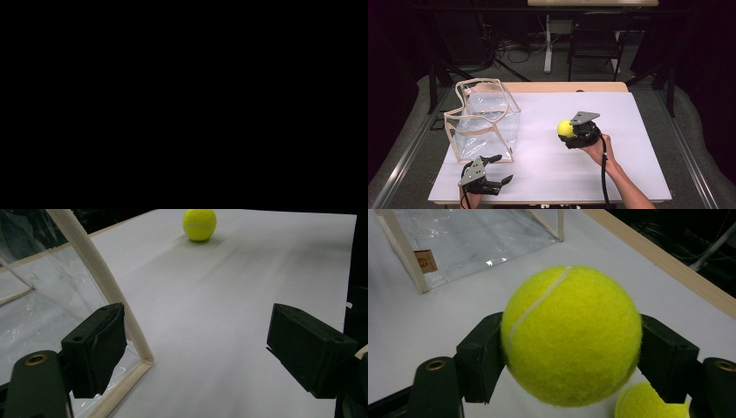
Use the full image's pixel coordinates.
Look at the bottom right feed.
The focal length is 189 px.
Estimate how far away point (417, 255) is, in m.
0.22
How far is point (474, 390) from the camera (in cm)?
6.9
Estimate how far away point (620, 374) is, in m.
0.07
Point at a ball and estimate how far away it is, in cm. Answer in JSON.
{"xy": [572, 335], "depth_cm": 6.7}
